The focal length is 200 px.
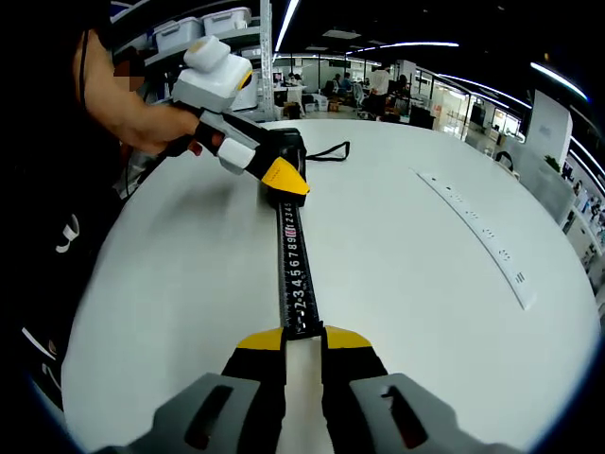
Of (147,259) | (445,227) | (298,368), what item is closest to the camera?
(298,368)

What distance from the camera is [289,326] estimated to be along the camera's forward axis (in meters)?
0.12

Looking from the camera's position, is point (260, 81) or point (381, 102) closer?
point (260, 81)

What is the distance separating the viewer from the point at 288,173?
0.19 meters

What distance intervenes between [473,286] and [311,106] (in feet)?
16.07

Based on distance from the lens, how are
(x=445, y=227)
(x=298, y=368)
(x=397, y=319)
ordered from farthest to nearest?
(x=445, y=227) > (x=397, y=319) > (x=298, y=368)

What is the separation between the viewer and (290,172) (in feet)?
0.63

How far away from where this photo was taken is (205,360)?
11.1 cm

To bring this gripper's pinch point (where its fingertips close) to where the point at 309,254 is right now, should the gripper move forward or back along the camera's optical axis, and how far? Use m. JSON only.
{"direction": "forward", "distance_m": 0.061}

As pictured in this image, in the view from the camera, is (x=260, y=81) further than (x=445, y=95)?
No

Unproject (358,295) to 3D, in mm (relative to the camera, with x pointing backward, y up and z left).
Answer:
(-154, -51, -43)

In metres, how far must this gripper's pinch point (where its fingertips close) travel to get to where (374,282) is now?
0.07

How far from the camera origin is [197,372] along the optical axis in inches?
4.05

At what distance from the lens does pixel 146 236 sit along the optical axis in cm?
20.3

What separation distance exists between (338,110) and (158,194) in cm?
523.2

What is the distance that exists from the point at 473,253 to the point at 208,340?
290 millimetres

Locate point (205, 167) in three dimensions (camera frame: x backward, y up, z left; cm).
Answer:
(-34.3, 12.8, 19.7)

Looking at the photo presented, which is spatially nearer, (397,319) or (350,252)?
(397,319)

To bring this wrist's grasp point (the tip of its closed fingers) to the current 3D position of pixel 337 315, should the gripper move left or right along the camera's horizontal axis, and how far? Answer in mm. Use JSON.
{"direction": "right", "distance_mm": 20}

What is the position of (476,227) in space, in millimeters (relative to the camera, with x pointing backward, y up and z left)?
(-212, 8, -249)

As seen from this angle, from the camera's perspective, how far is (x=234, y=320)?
138 millimetres

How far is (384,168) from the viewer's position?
32.5 centimetres

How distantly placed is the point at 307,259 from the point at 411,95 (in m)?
5.81

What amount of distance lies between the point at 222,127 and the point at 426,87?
6.09m

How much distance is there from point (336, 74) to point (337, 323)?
6414mm

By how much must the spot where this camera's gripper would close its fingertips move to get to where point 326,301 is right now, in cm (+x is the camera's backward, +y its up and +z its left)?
(-2.6, 0.8, -1.2)

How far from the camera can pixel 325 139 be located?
44.1 centimetres
